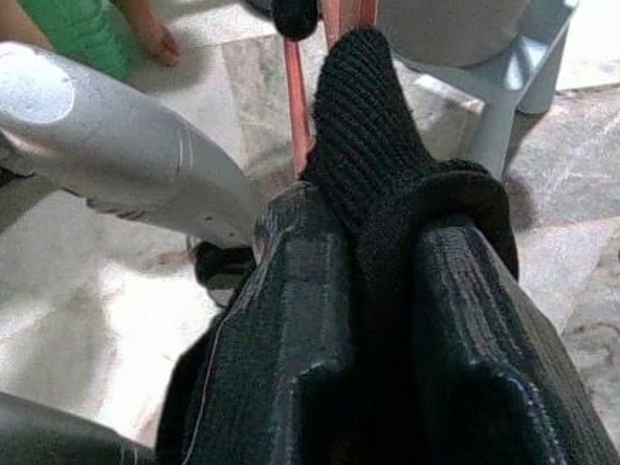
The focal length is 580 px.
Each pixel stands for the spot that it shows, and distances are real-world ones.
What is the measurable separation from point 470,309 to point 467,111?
3.723 ft

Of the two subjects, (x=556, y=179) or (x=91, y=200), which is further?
(x=556, y=179)

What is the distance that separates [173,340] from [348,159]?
0.932m

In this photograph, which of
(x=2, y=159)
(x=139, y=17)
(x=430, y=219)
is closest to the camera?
(x=430, y=219)

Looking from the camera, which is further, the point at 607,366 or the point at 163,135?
the point at 607,366

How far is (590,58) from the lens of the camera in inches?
45.79

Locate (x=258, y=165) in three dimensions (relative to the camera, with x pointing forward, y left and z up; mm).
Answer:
(1091, 96, 128)

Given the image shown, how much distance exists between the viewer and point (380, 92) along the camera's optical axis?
8.6cm

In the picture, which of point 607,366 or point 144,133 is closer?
point 144,133

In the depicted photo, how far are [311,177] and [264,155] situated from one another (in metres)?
1.028

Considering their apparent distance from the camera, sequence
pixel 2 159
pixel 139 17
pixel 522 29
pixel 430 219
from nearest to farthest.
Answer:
pixel 430 219 < pixel 2 159 < pixel 522 29 < pixel 139 17

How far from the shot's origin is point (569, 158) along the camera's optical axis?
1060mm

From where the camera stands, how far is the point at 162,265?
1026 millimetres

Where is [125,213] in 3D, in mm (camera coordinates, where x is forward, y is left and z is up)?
(416, 131, 14)

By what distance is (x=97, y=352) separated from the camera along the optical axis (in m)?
0.965

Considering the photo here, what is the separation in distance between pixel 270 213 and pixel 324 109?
0.061 feet

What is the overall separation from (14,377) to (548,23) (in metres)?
1.006

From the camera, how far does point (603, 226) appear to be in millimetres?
994

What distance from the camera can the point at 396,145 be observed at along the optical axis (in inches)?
3.14

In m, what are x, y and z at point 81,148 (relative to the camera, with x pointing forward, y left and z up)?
(0.344, 0.135, 0.050)

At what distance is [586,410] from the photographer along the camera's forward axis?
0.210 feet

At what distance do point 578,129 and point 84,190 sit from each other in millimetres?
990

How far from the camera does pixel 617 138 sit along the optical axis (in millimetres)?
1073
